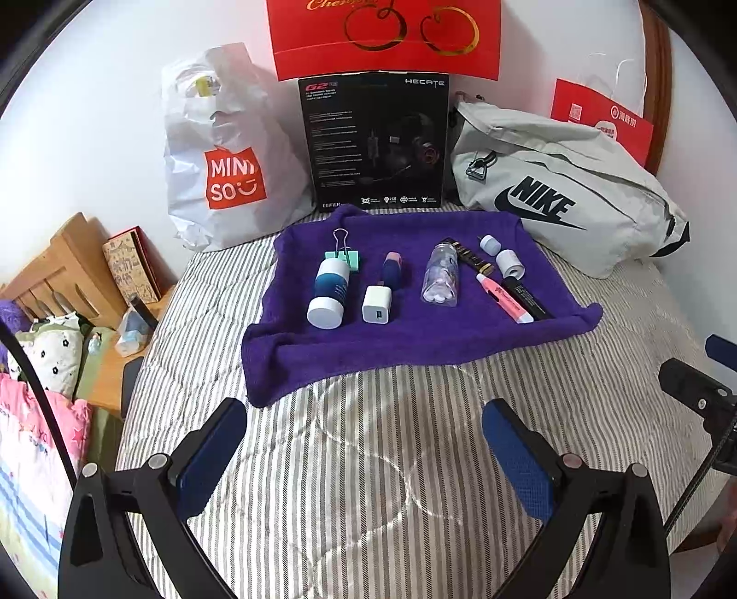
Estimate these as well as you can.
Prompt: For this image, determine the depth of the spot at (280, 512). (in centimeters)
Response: 18.6 cm.

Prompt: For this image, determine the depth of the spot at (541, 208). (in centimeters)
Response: 32.4 cm.

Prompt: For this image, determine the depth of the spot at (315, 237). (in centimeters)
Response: 36.7 cm.

